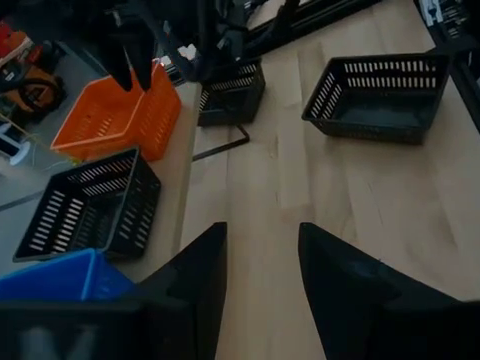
(1) If the photo were rotated a quarter turn clockwise, would the black basket @ (98, 203) end up nearer the bottom or top?
A) bottom
B) top
Solution: B
(2) If the image were flipped top to bottom before planning, on which side, right or left, would the orange basket @ (118, 119) appear?
A) left
B) right
Solution: A
(3) If the two vertical halves of the frame changed places, would the orange basket @ (118, 119) be found to the right of the centre line?
A) yes
B) no
Solution: A
